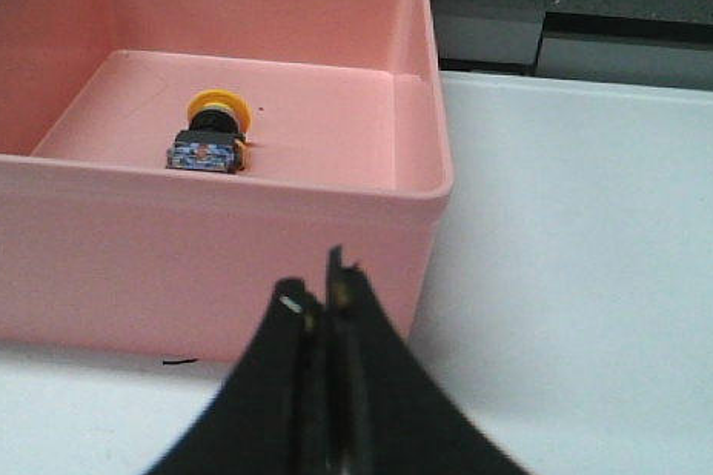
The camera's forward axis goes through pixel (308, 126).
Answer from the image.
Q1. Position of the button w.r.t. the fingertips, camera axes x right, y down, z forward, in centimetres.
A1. (-5.7, -2.7, 31.4)

